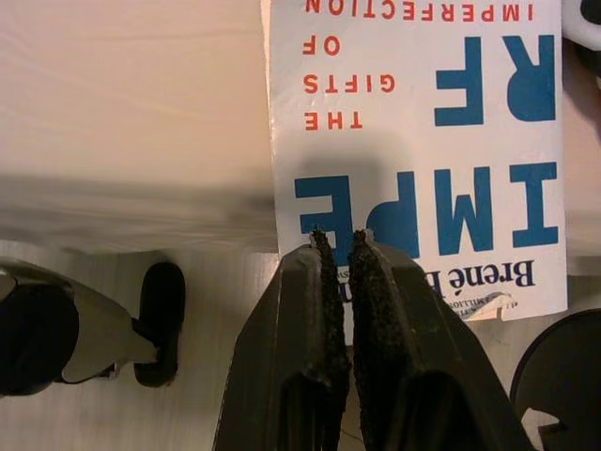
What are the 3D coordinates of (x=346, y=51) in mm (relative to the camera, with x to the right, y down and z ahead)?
(20, -72, 159)

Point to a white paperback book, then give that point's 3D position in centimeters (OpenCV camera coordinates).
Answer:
[418, 141], at (5.4, -3.7, 17.2)

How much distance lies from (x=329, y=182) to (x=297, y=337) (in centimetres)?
11.1

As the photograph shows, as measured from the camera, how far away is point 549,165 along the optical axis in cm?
18.5

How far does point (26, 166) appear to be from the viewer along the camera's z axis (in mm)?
192

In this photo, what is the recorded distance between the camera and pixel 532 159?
18.3 cm

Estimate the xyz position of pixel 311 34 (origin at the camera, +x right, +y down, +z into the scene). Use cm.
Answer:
(0.5, -7.8, 15.5)

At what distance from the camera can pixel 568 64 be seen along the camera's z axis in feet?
0.60

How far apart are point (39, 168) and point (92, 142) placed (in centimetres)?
3.3

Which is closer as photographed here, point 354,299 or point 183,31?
point 354,299

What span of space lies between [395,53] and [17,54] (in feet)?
0.61

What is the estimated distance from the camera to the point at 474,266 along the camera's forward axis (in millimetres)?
186

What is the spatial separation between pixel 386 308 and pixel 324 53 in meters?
0.12

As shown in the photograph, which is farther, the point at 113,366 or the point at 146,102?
the point at 113,366

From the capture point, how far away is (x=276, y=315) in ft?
0.23

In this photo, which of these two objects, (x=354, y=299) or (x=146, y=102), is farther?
(x=146, y=102)

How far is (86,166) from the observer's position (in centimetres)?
19.1

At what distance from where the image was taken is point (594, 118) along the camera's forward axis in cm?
18.7
